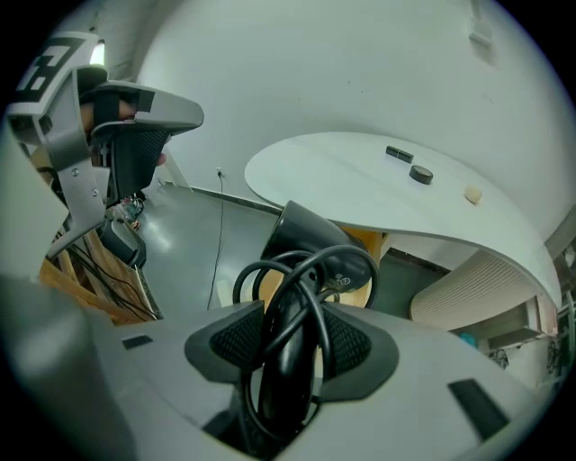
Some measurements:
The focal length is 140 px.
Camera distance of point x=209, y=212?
1567 mm.
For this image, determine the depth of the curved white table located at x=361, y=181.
210 mm.
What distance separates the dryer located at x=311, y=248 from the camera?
124 mm.
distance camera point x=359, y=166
248 mm.
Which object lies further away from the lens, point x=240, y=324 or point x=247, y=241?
Point x=247, y=241.
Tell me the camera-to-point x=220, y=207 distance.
1587 mm.
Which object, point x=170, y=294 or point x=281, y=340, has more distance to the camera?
Point x=170, y=294.
